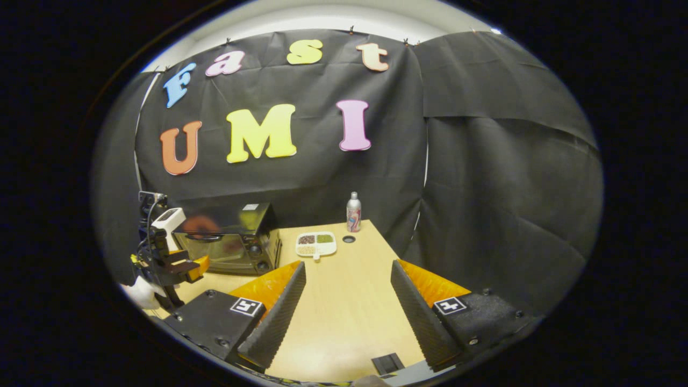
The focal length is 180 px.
What's the spatial distance between the surface at (x=368, y=212) and the oven located at (x=229, y=236)?
Answer:
66.5cm.
What's the spatial distance between the slim bottle located at (x=353, y=212) and the small dark disc located at (x=349, y=238)?
Answer:
12.3cm.
What's the spatial distance between the surface at (x=355, y=127) and the surface at (x=427, y=133)?
Answer:
41.2cm.
What's the spatial distance between the surface at (x=381, y=251) and the surface at (x=358, y=93)?
Answer:
81.6cm.
